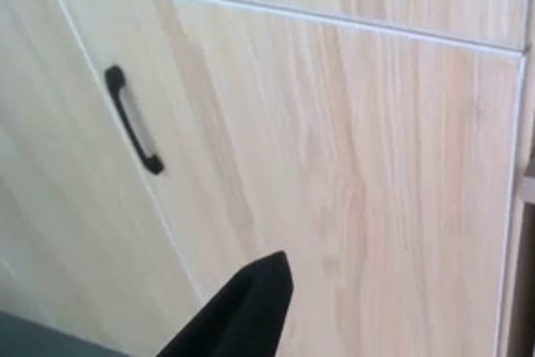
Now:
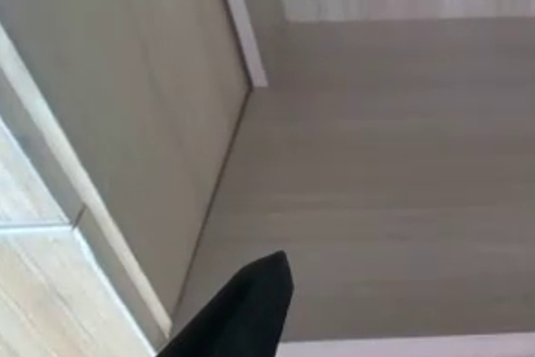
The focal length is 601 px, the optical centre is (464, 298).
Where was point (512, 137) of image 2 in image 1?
out of view
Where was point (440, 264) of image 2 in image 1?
out of view
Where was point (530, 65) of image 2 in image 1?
out of view
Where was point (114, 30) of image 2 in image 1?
out of view
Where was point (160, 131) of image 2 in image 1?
out of view
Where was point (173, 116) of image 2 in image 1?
out of view
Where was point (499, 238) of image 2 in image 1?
out of view
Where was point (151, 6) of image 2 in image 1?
out of view
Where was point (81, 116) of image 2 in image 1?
out of view
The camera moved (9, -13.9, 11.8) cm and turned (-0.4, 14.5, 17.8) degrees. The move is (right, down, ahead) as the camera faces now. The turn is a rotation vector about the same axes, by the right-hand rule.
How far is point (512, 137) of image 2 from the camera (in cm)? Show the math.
Match in image 1: out of view, so can't triangulate
Depth by eye: about 56.9 cm
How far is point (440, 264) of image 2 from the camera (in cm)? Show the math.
Match in image 1: out of view, so can't triangulate
Depth by eye: about 46.9 cm
